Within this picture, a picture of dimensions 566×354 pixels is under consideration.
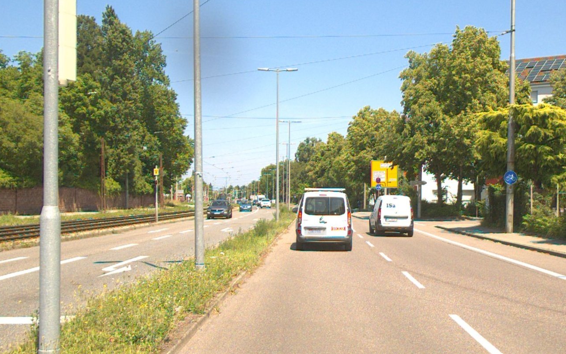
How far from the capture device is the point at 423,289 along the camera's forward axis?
12464 mm

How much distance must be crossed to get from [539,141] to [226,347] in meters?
26.9

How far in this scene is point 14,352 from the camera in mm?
6713

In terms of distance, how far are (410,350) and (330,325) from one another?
5.95 feet

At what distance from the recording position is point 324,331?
8498mm

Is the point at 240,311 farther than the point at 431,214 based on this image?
No

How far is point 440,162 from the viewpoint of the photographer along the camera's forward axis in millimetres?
59833

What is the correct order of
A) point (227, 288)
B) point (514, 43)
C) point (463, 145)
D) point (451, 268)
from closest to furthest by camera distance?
point (227, 288)
point (451, 268)
point (514, 43)
point (463, 145)

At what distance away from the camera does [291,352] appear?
292 inches

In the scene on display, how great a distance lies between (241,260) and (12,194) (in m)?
45.8

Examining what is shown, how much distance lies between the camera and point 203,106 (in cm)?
1369

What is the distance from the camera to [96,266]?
56.2 ft

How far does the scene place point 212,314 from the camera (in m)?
9.43

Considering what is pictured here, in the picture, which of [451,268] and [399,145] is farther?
[399,145]

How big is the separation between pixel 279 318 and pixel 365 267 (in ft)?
24.6

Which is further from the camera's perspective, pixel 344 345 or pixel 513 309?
pixel 513 309

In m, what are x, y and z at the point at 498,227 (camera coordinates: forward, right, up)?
(35.96, 11.07, -2.49)

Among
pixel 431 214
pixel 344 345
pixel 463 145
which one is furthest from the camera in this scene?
pixel 431 214

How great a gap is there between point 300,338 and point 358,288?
15.3 ft

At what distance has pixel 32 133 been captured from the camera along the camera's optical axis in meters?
56.2

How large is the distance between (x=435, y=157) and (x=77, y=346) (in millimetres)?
56590

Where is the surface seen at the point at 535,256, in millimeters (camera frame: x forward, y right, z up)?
(21143, 7659, -2293)

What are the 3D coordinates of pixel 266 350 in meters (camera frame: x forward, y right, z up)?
(7.45, -0.17, -1.72)
